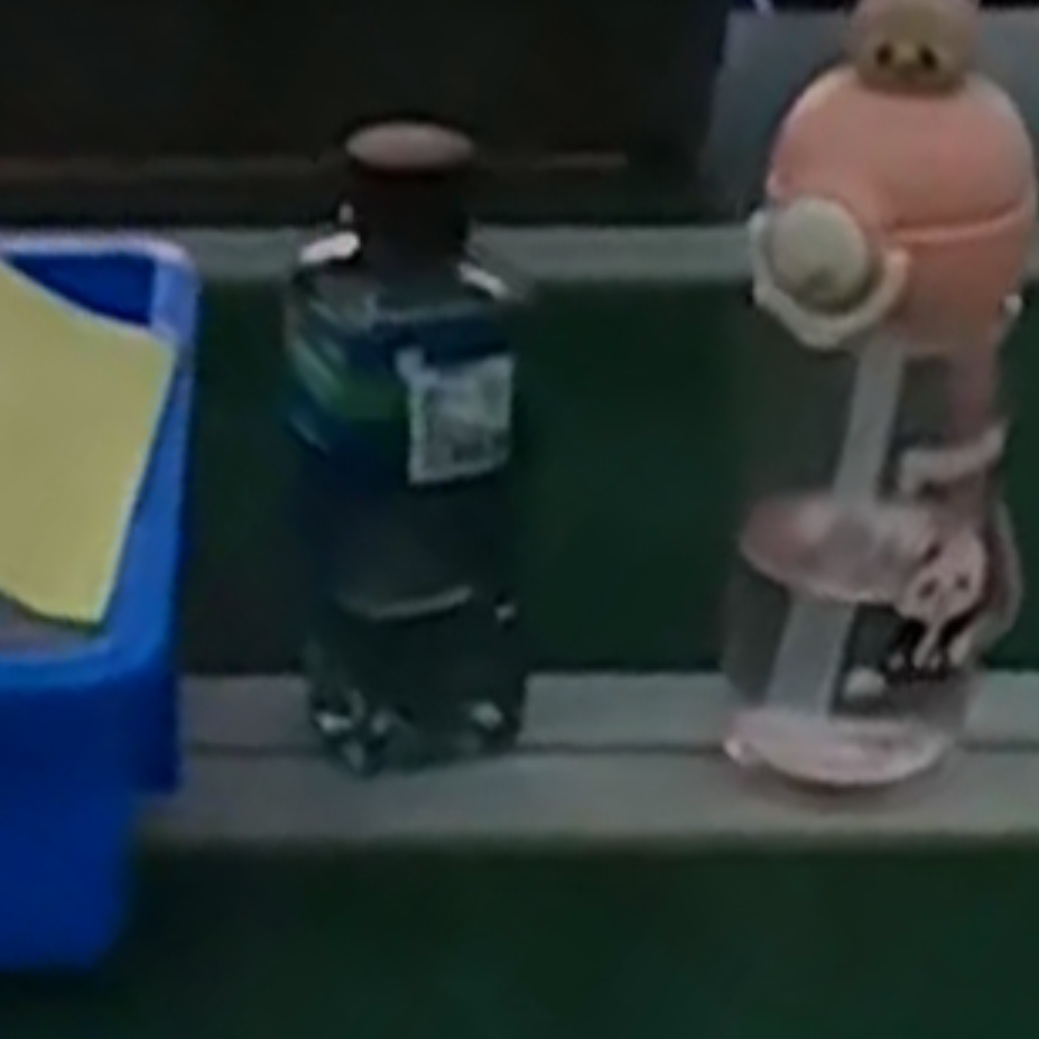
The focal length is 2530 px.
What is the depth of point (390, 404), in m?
0.64
